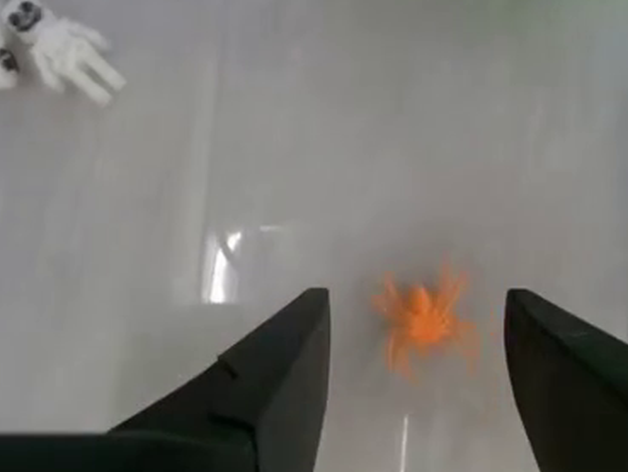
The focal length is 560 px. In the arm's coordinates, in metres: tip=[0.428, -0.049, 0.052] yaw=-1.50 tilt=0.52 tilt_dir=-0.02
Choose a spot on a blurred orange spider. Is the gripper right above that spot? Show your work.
Blurred orange spider: pixel (421, 319)
Spot straight below the gripper: (406, 320)
Error right in the image ≈ 0.004 m
Error up in the image ≈ 0.001 m
Image right, in the arm's axes = (cos(yaw), sin(yaw)) = (cos(-1.50), sin(-1.50)) = (0.071, -0.997)
Image up, in the arm's axes = (-sin(yaw), cos(yaw)) = (0.997, 0.071)
Move = error right * image right + error up * image up = 0.004 * (0.071, -0.997) + 0.001 * (0.997, 0.071) = (0.001, -0.004) m
New position = tip + move = (0.428, -0.049) + (0.001, -0.004) = (0.429, -0.053) m
Distance to move = sqrt(0.001^2 + (-0.004)^2) = 0.004 m
Lined up (within 0.02 m)? 0.004 < 0.02, so yes
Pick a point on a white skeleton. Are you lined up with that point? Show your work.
White skeleton: pixel (55, 50)
Spot straight below the gripper: (406, 320)
Error right in the image ≈ -0.095 m
Error up in the image ≈ 0.071 m
Image right, in the arm's axes = (cos(yaw), sin(yaw)) = (cos(-1.50), sin(-1.50)) = (0.071, -0.997)
Image up, in the arm's axes = (-sin(yaw), cos(yaw)) = (0.997, 0.071)
Move = error right * image right + error up * image up = -0.095 * (0.071, -0.997) + 0.071 * (0.997, 0.071) = (0.064, 0.100) m
New position = tip + move = (0.428, -0.049) + (0.064, 0.100) = (0.492, 0.051) m
Distance to move = sqrt(0.064^2 + 0.100^2) = 0.119 m
Lined up (within 0.02 m)? 0.119 >= 0.02, so no
